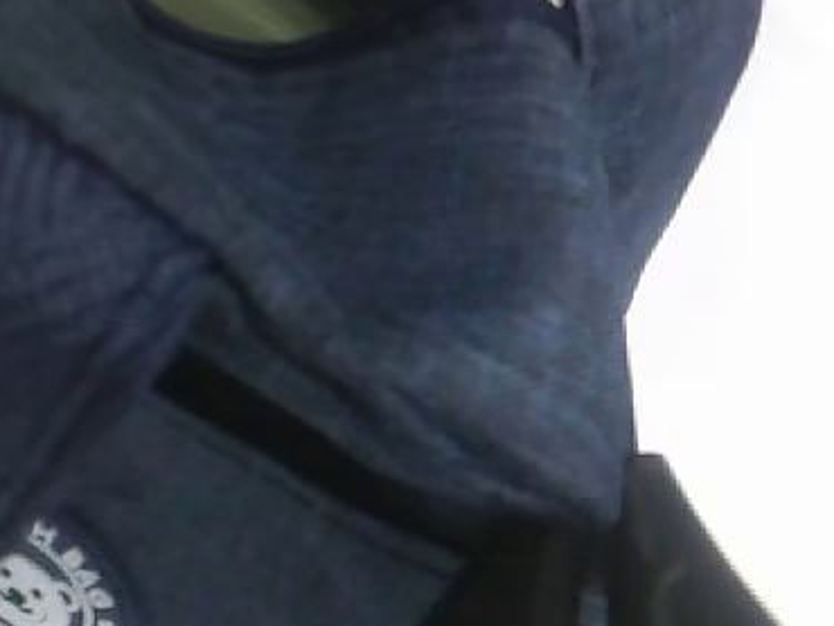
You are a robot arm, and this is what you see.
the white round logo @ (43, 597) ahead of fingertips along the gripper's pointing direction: 0.02 m
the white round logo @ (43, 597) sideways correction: left 0.07 m
